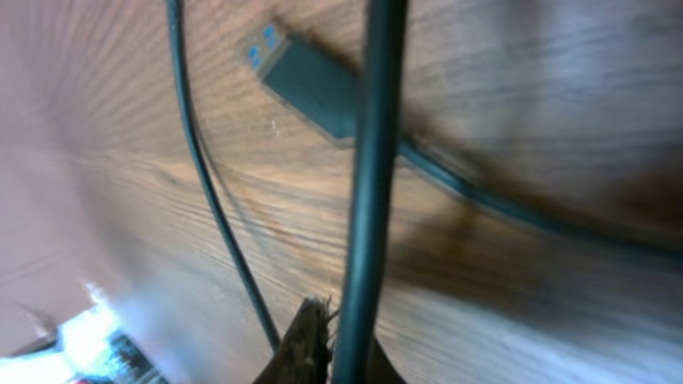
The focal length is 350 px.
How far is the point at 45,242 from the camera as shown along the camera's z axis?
729mm

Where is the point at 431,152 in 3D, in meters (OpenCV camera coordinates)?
(0.020, -0.008, 0.074)

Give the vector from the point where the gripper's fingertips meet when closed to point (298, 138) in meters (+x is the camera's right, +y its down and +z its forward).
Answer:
(-0.011, -0.050, 0.005)

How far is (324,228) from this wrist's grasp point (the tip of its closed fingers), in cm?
2.8

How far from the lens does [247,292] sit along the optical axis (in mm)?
174

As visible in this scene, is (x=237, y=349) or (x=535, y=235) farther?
(x=237, y=349)

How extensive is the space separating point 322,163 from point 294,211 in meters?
0.03

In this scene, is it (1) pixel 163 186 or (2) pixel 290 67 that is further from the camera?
(1) pixel 163 186

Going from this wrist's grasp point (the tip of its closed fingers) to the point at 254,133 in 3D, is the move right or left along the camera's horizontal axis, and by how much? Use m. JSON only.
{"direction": "left", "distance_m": 0.027}

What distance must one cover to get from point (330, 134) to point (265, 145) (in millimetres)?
36

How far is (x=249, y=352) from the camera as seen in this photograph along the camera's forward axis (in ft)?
0.70

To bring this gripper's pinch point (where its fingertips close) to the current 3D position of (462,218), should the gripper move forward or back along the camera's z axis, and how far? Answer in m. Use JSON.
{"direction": "back", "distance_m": 0.019}

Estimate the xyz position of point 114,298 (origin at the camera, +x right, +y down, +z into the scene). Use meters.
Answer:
(-0.365, 0.176, 0.560)

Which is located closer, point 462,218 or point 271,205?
point 462,218

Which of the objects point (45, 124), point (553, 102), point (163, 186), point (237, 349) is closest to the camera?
point (553, 102)

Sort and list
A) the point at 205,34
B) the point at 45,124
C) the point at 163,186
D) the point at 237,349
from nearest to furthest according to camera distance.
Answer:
the point at 205,34
the point at 163,186
the point at 237,349
the point at 45,124

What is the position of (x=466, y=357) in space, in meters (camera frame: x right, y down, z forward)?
(0.035, 0.045, 0.093)

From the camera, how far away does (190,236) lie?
0.639 ft

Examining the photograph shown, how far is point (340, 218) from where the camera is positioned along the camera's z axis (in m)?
0.10

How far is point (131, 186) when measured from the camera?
0.23m

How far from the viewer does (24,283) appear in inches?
28.02

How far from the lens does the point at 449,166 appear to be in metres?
0.07

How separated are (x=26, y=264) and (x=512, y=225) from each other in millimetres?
949

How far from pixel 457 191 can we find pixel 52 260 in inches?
37.01

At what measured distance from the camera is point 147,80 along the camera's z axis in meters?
0.15

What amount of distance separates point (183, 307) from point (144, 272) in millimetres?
69
